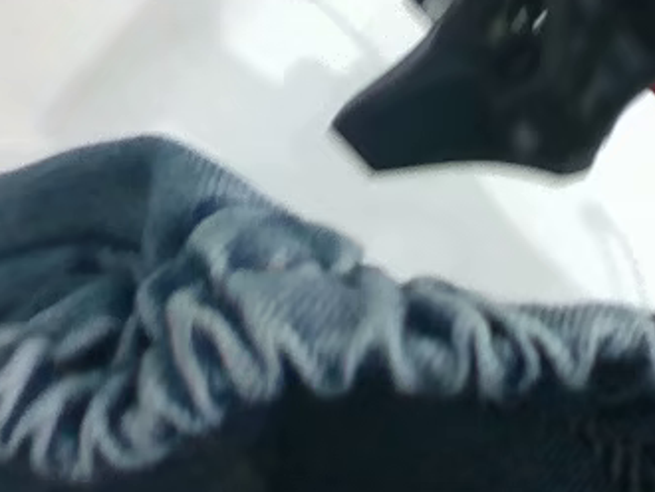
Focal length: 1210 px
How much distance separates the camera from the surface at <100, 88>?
18.3 in
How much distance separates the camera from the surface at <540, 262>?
21.2 in
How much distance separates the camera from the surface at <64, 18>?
18.7 in
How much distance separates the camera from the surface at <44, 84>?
17.9 in
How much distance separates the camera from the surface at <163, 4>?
19.8 in
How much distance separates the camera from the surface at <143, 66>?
19.0 in
